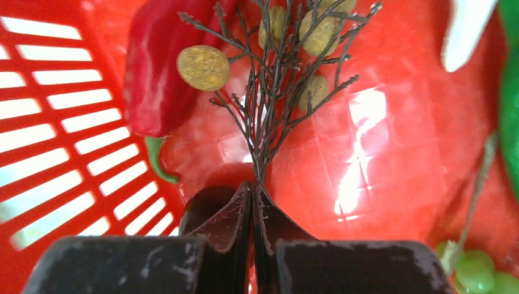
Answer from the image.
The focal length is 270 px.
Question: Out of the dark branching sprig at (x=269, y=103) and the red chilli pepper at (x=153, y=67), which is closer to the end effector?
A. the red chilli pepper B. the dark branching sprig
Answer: B.

